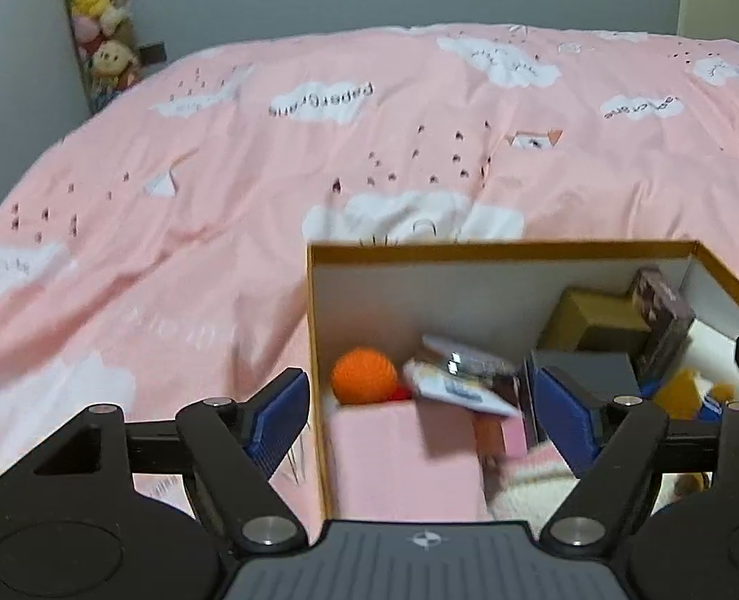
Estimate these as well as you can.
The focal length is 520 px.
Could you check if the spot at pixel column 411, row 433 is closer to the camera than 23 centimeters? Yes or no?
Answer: no
